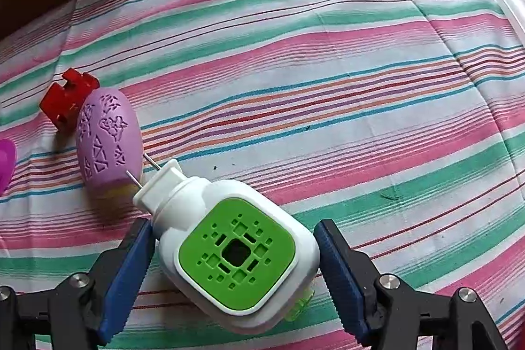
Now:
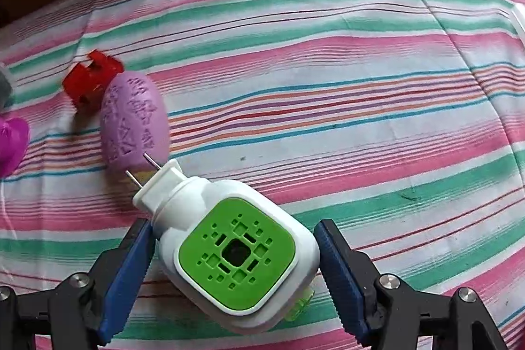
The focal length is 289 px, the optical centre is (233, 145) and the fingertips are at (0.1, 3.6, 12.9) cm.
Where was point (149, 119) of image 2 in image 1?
[120, 135]
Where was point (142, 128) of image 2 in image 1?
[114, 144]
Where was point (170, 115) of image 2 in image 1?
[144, 128]
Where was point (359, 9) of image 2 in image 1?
[334, 2]
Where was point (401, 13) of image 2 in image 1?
[378, 3]
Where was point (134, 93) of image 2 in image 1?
[106, 110]
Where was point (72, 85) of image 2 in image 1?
[48, 105]
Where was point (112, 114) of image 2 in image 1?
[86, 133]
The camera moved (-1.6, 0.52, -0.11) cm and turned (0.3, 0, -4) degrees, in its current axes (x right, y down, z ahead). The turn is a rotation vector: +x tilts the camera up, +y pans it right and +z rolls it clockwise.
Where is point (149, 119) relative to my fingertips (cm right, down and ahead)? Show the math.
Same point in image 1: (120, 135)
Lens distortion: too large to triangulate
Estimated depth ≈ 15.7 cm
Right of the camera = (x − centre x) × depth ÷ focal length = (149 − 233) × 15.7 ÷ 289 = -4.6 cm
Down from the camera = (y − centre y) × depth ÷ focal length = (119 − 145) × 15.7 ÷ 289 = -1.4 cm
From the fingertips = (right, down, depth) − fingertips = (-4.6, -1.4, 15.7) − (0.1, 3.6, 12.9) = (-4.7, -5.0, 2.8) cm
Between the fingers? no
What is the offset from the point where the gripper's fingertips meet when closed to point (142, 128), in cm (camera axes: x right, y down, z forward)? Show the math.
Same point in image 1: (114, 144)
Lens distortion: too large to triangulate
Estimated depth ≈ 15.4 cm
Right of the camera ≈ -5.0 cm
Down from the camera ≈ -0.9 cm
From the fingertips = (right, down, depth) − fingertips = (-5.0, -0.9, 15.4) − (0.1, 3.6, 12.9) = (-5.1, -4.5, 2.5) cm
Between the fingers? no
